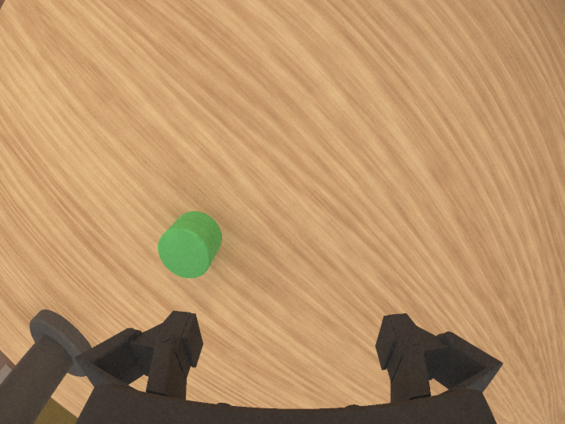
Work out how far the cylinder at (190, 244) is from the camera's viewpoint. Give it in cm.
Approx. 15.6 centimeters.
Work out how far point (409, 199) is from the camera's viewpoint. Give it in cm.
Approx. 16.7 centimeters.
Work out how far point (553, 248) is from the camera's viewpoint. Give it in cm.
Approx. 17.2 centimeters.
